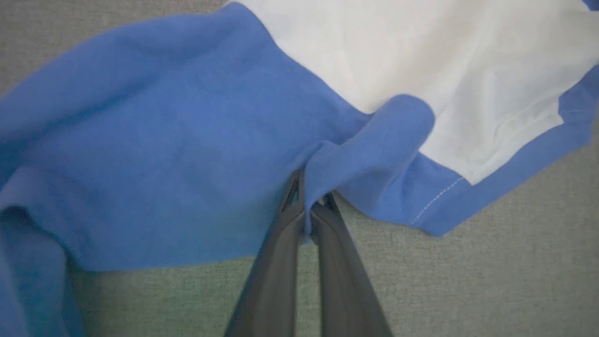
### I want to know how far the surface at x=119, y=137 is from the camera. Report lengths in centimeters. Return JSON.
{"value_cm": 11.5}

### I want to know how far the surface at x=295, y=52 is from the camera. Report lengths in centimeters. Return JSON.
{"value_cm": 13.6}

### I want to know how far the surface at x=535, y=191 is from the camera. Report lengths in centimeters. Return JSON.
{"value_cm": 14.5}

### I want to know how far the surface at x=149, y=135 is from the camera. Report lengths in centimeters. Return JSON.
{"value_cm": 12.3}

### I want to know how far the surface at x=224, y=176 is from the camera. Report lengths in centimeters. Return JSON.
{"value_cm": 12.3}

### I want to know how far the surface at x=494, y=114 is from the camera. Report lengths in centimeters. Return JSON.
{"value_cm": 14.0}

